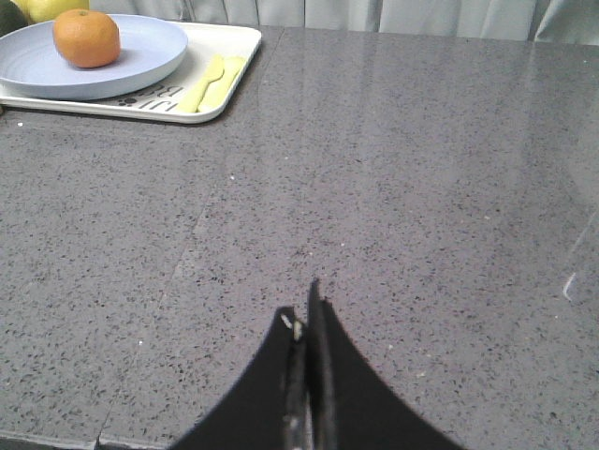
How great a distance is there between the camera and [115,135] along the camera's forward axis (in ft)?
1.47

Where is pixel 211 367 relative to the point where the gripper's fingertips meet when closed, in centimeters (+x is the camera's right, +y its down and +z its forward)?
(-5.1, 5.5, 14.5)

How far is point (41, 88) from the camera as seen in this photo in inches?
18.19

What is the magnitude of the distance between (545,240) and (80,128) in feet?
1.40

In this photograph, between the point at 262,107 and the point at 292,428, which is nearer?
the point at 292,428

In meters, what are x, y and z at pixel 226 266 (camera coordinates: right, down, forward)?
(-0.048, 0.037, 0.321)

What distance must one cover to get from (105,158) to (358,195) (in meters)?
0.23

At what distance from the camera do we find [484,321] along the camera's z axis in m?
0.29

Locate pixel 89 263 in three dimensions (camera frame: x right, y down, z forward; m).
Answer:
(-0.143, 0.034, 0.320)

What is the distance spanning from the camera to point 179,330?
280mm

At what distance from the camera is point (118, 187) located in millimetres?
384

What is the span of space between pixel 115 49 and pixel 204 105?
15.6cm

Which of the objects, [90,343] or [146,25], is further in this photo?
[146,25]

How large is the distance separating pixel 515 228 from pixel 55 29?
517 millimetres

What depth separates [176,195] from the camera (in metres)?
0.38

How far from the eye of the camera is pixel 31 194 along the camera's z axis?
0.38 meters

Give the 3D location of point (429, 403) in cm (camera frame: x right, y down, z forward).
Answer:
(7.1, 10.1, 24.8)

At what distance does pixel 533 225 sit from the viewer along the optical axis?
36.3 centimetres

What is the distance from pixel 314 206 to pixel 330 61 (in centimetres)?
30.7

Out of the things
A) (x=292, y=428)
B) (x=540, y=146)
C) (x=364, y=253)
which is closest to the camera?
(x=292, y=428)

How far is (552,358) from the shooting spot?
10.68 inches

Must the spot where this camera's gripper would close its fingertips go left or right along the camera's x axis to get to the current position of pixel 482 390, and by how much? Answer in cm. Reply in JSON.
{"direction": "right", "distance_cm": 9.9}

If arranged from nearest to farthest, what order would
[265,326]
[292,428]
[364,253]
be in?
1. [292,428]
2. [265,326]
3. [364,253]

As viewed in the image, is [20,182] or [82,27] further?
[82,27]

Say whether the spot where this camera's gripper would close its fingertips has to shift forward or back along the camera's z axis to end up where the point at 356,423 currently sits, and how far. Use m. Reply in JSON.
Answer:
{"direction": "back", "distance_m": 0.050}

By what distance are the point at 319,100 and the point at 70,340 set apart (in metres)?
0.36

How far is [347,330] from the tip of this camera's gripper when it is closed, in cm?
17.3
